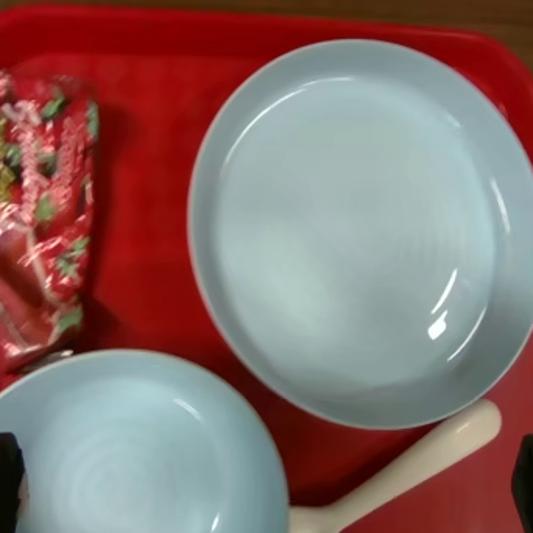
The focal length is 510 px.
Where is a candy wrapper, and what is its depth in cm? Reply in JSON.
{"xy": [21, 173], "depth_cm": 20.2}
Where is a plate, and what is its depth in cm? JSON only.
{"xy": [368, 218], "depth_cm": 25.6}
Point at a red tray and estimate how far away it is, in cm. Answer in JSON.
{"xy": [167, 61], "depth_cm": 23.7}
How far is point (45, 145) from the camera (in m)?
0.205
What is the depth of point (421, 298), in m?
0.258
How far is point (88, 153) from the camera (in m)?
0.209
